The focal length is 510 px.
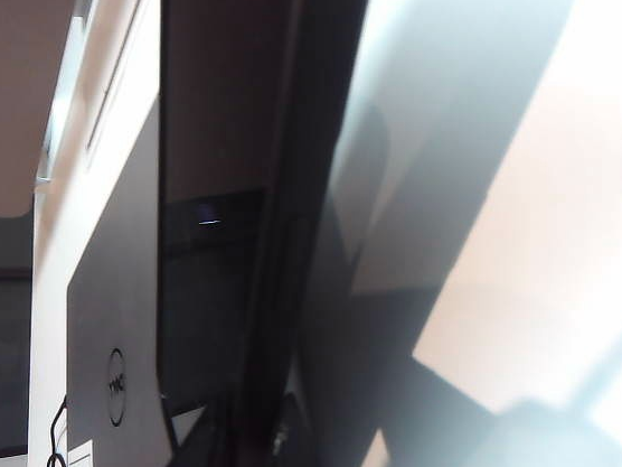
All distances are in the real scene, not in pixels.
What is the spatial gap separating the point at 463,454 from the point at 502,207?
0.165ft

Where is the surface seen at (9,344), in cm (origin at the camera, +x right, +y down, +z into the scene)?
(-159.4, 58.5, 270.0)

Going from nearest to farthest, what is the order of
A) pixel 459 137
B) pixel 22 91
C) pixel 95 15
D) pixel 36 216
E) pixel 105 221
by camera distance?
1. pixel 459 137
2. pixel 105 221
3. pixel 95 15
4. pixel 22 91
5. pixel 36 216

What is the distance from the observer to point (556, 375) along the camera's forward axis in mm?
90

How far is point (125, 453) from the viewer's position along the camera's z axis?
251 mm

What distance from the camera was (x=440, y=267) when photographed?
0.112m

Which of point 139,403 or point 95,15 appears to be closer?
point 139,403

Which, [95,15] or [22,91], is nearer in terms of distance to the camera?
[95,15]

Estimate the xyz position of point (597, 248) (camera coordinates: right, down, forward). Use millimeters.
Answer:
(47, 2, 85)

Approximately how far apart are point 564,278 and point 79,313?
1.182 ft

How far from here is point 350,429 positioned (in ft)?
0.440

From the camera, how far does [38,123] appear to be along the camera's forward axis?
0.655m

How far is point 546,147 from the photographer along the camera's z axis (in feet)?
0.306

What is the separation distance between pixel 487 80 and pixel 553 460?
2.86 inches

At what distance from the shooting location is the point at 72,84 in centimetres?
61.0

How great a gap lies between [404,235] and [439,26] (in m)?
0.049

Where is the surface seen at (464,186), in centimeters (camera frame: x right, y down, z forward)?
(3.3, -1.0, 10.9)

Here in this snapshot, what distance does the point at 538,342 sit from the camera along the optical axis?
93mm

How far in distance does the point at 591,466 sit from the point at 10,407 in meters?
3.088

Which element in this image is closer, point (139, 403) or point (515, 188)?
point (515, 188)

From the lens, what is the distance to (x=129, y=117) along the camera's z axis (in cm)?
36.3

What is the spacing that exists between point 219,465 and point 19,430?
3036 millimetres

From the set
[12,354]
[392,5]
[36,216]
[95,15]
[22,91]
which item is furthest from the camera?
[12,354]
